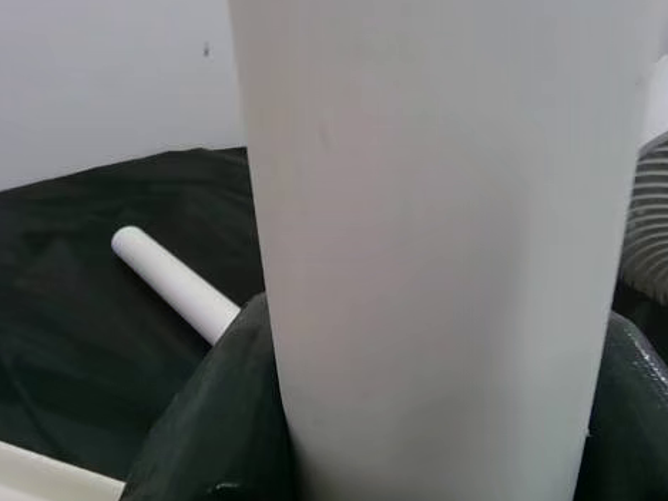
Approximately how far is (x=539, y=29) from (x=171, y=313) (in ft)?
1.175

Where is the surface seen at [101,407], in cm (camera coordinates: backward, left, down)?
(-30.5, 12.0, 8.1)

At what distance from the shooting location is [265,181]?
5.9 cm

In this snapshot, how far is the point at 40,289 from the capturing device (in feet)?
1.239

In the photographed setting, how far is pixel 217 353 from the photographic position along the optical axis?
6.9 cm

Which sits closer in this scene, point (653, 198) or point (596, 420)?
point (596, 420)

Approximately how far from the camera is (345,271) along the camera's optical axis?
0.055 metres

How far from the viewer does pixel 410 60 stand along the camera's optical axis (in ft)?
0.175

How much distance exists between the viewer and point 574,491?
0.210ft

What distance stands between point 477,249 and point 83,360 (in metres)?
0.325

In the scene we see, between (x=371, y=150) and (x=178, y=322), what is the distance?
34.2 cm

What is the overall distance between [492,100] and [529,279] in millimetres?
17

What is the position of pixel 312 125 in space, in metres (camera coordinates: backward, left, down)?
(-0.055, 0.002, -0.012)

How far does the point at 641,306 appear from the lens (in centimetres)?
50.0

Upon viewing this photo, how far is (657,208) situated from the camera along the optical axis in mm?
457

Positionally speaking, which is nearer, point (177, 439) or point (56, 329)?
point (177, 439)

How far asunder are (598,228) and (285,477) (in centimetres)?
4.1

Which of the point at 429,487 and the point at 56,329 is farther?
the point at 56,329

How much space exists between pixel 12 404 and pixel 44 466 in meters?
0.045

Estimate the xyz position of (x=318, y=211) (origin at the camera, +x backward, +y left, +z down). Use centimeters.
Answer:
(-5.5, 0.1, -0.4)

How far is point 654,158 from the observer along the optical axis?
445mm
